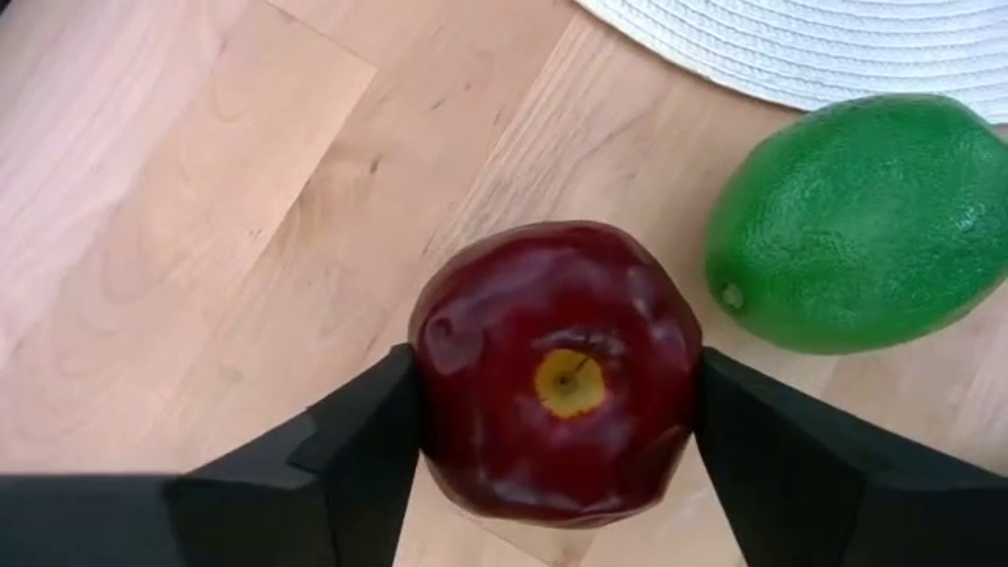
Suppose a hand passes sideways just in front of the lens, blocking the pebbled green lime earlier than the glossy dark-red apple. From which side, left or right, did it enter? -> Right.
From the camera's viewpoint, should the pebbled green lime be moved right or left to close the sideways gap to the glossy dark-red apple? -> Left.
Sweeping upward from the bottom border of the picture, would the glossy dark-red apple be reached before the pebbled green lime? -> Yes.
